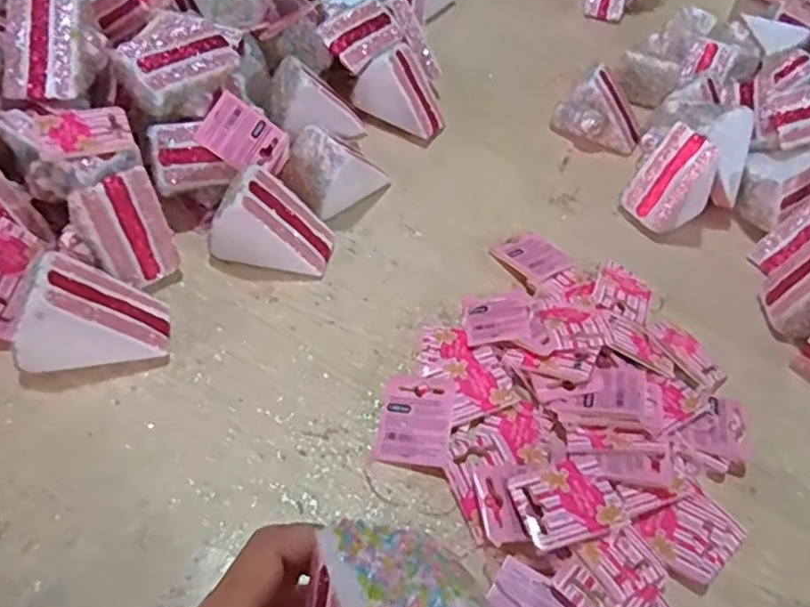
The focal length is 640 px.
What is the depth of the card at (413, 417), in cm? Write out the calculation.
Endpoints: (412, 376), (412, 466)
Real size ≈ 5.9 cm
Size in the image = 466 - 376 = 90 px
Depth = focal length × real size / size in the image = 640 × 5.9 / 90 = 42.0 cm
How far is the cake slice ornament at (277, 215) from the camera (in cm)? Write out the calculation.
Endpoints: (210, 223), (333, 246)
Real size ≈ 9.4 cm
Size in the image = √((333 - 210)² + (246 - 223)²) = 125 px
Depth = focal length × real size / size in the image = 640 × 9.4 / 125 = 48.1 cm
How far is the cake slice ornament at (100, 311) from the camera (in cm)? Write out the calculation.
Endpoints: (17, 324), (170, 323)
Real size ≈ 9.8 cm
Size in the image = √((170 - 17)² + (324 - 323)²) = 153 px
Depth = focal length × real size / size in the image = 640 × 9.8 / 153 = 41.0 cm
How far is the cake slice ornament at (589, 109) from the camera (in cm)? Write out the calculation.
Endpoints: (570, 91), (631, 153)
Real size ≈ 8.9 cm
Size in the image = √((631 - 570)² + (153 - 91)²) = 87 px
Depth = focal length × real size / size in the image = 640 × 8.9 / 87 = 65.5 cm
